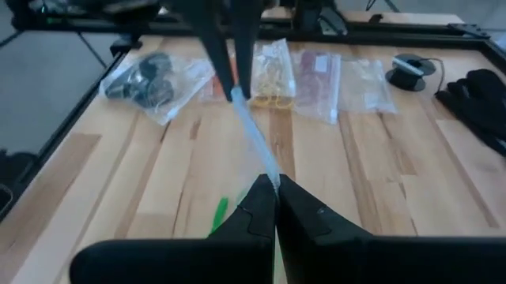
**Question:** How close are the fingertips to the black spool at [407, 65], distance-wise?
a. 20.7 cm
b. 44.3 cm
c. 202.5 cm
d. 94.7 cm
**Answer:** b

